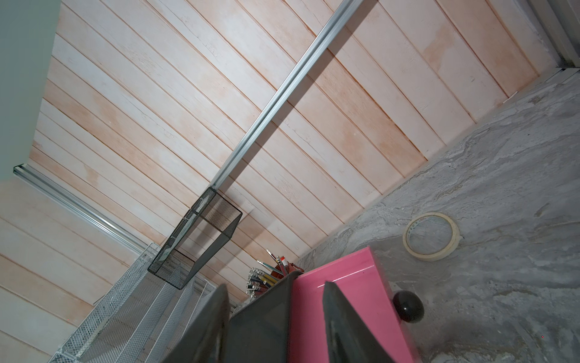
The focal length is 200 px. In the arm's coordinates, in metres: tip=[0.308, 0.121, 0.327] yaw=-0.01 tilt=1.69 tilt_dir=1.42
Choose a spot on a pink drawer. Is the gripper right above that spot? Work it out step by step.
Pink drawer: at (365, 296)
Going straight down, the gripper lands: below the image
Error right in the image: about -0.042 m
Error up in the image: about 0.154 m
Image right, in the arm's axes = (cos(yaw), sin(yaw)) = (cos(-0.01), sin(-0.01)) = (1.000, -0.010)
Image up, in the arm's axes = (-sin(yaw), cos(yaw)) = (0.010, 1.000)
Move = error right * image right + error up * image up = -0.042 * (1.000, -0.010) + 0.154 * (0.010, 1.000) = (-0.040, 0.154) m
Target = tip + move = (0.308, 0.121) + (-0.040, 0.154) = (0.268, 0.275) m
Distance to move = sqrt((-0.040)^2 + 0.154^2) = 0.159 m
Lined up (within 0.02 m)? 0.159 >= 0.02, so no
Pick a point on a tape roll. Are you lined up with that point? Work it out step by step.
Tape roll: at (431, 236)
Going straight down, the gripper lands: below the image
Error right in the image: about 0.081 m
Error up in the image: about 0.269 m
Image right, in the arm's axes = (cos(yaw), sin(yaw)) = (cos(-0.01), sin(-0.01)) = (1.000, -0.010)
Image up, in the arm's axes = (-sin(yaw), cos(yaw)) = (0.010, 1.000)
Move = error right * image right + error up * image up = 0.081 * (1.000, -0.010) + 0.269 * (0.010, 1.000) = (0.084, 0.268) m
Target = tip + move = (0.308, 0.121) + (0.084, 0.268) = (0.392, 0.389) m
Distance to move = sqrt(0.084^2 + 0.268^2) = 0.281 m
Lined up (within 0.02 m)? 0.281 >= 0.02, so no
